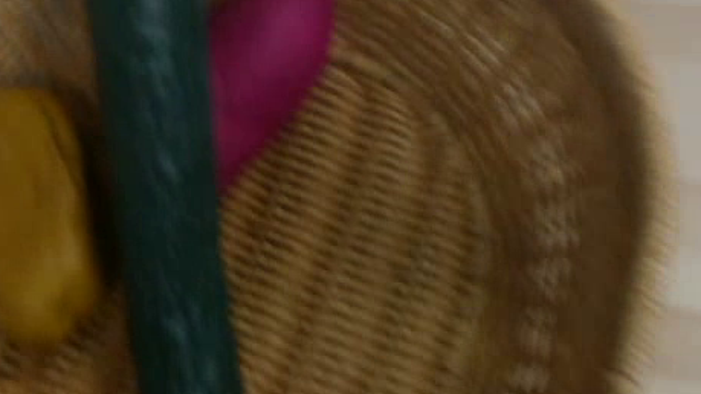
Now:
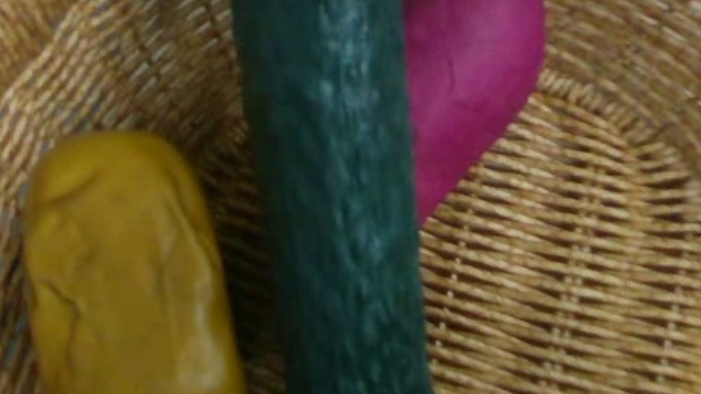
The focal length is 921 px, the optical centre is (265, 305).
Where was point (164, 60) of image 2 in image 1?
[68, 35]
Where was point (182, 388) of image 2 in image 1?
[49, 269]
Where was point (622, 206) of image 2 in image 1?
[401, 157]
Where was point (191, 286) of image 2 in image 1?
[59, 198]
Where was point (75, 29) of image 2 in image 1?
out of view
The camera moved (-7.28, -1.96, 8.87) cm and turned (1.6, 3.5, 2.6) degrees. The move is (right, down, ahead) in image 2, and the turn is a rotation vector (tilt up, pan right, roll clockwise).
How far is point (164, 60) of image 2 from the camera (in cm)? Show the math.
In image 1: (68, 35)
Lens distortion: small
With the camera's turn undone = (68, 35) rotated by (-1.6, -3.5, -2.6) degrees = (-2, 69)
Disparity in x = -2 - 164 = -166 px
Pixels from centre = -2 - 265 = -267 px
Depth = (focal length · move right - pixels from centre · move ahead) / disparity = (921 · (-7.28) - (-267) · 8.87) / (-166) = (-6704.88 - (-2368.29)) / (-166) = -4336.59 / (-166) = 26.1 cm
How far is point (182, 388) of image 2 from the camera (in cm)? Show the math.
In image 1: (49, 269)
Lens distortion: small
With the camera's turn undone = (49, 269) rotated by (-1.6, -3.5, -2.6) degrees = (-12, 306)
Disparity in x = -12 - 182 = -194 px
Pixels from centre = -12 - 265 = -277 px
Depth = (focal length · move right - pixels from centre · move ahead) / disparity = (921 · (-7.28) - (-277) · 8.87) / (-194) = (-6704.88 - (-2456.99)) / (-194) = -4247.89 / (-194) = 21.9 cm
